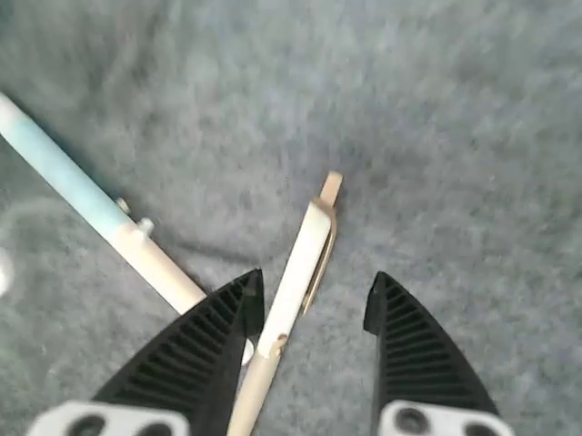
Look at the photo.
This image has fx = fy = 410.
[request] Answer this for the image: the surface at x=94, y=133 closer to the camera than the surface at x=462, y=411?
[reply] No
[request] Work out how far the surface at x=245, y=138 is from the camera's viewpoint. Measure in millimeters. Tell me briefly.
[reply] About 155 mm.
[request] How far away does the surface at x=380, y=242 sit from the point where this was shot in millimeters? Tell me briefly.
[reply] 158 mm, roughly.
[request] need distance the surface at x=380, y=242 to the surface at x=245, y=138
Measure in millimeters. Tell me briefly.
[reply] Around 65 mm.
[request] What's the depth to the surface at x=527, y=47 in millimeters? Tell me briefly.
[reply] Around 140 mm.
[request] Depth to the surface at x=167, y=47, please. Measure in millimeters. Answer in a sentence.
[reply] That's 152 mm.
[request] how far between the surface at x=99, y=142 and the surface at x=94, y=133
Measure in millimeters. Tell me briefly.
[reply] approx 4 mm
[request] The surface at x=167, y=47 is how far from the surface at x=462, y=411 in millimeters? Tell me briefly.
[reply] Estimated: 147 mm.
